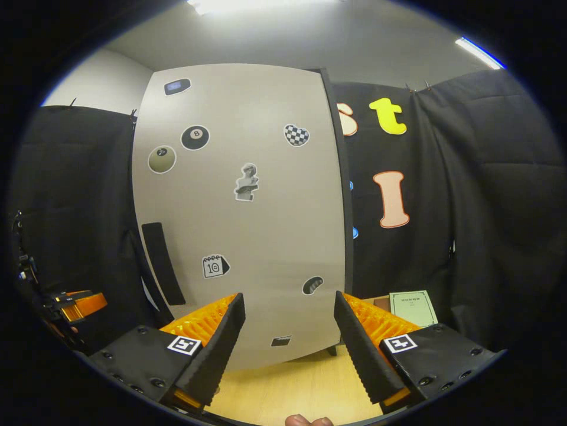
Along the camera's viewing axis, the surface at (435,170) is 71.8 cm out.
For the surface at (261,234) versus the surface at (357,266), closer to the camera is the surface at (261,234).
The 3D distance between the surface at (278,216) and the surface at (375,324) comes to 23.3 cm.
